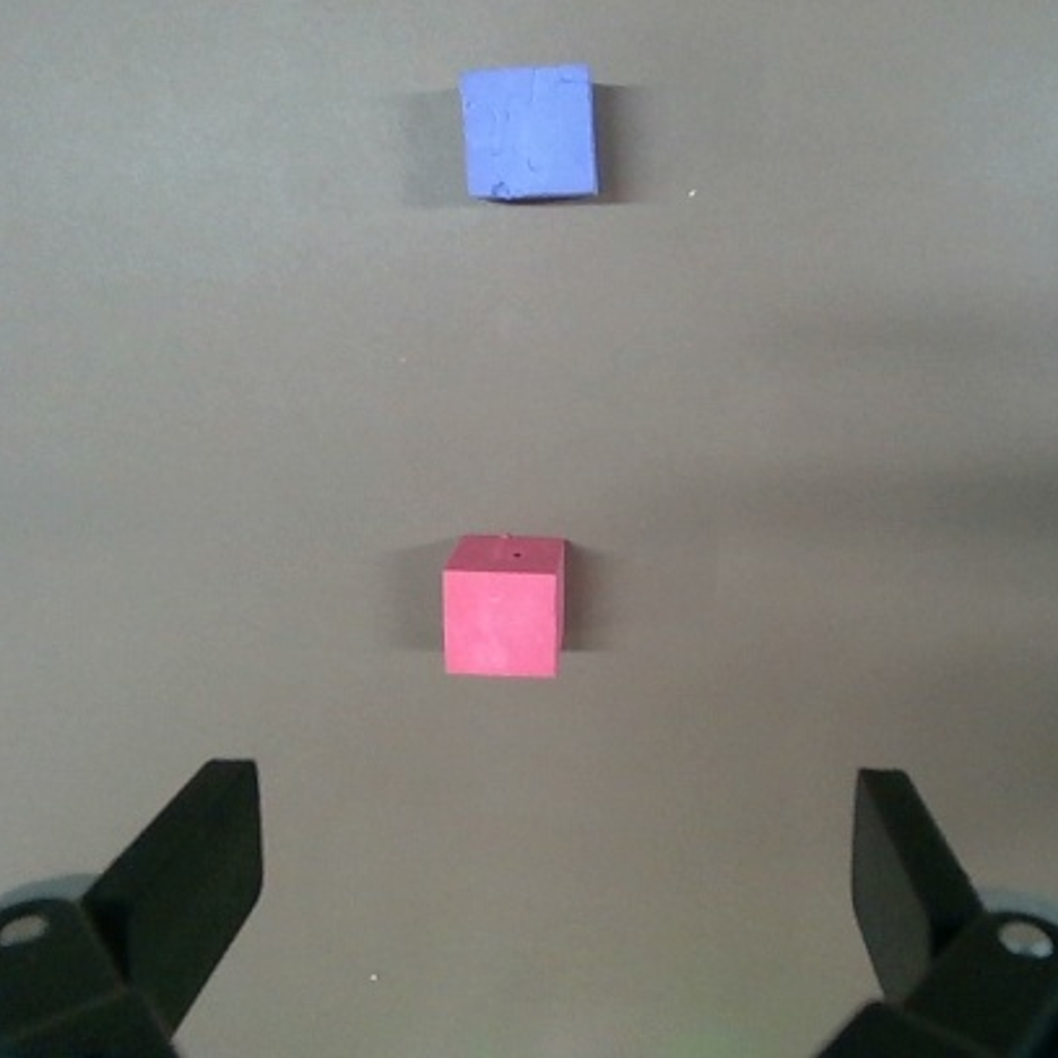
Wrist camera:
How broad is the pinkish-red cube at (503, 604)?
6.6 cm.
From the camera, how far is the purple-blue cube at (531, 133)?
48.1 cm.
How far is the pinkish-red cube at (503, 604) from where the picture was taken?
53.2 cm.
